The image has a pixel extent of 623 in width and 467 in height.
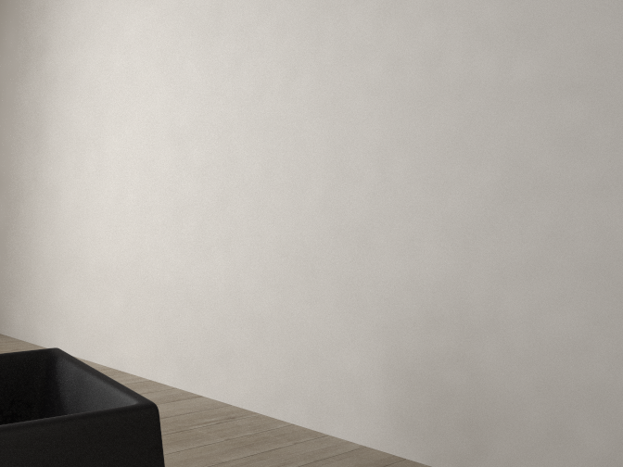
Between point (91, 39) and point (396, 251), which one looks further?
point (91, 39)

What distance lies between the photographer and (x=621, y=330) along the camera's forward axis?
276 centimetres

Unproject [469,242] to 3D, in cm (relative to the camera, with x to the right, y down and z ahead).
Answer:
(59, 3, 312)

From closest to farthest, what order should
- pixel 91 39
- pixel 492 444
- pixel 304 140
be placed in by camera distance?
pixel 492 444 < pixel 304 140 < pixel 91 39

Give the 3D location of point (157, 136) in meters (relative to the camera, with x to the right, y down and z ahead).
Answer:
(-0.80, -0.50, 4.26)

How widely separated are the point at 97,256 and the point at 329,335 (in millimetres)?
1673

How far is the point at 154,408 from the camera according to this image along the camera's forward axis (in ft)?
4.85

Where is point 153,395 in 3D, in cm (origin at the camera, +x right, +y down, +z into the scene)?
(-77, 78, 394)

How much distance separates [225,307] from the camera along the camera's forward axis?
3.92 meters

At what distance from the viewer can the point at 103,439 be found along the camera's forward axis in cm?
142

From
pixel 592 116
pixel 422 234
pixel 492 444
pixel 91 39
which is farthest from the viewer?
pixel 91 39

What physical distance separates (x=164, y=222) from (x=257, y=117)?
2.63 ft

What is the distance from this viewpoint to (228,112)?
12.9ft

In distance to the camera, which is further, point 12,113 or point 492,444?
point 12,113

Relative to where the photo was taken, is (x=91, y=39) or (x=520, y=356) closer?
(x=520, y=356)

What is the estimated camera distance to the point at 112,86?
14.8 feet

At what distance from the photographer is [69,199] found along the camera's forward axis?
4740 millimetres

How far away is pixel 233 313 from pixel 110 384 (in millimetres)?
2278

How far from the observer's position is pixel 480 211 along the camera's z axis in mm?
3094

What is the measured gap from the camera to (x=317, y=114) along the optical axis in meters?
3.59

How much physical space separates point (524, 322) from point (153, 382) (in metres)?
2.06

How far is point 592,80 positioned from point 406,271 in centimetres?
99

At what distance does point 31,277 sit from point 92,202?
2.45 ft
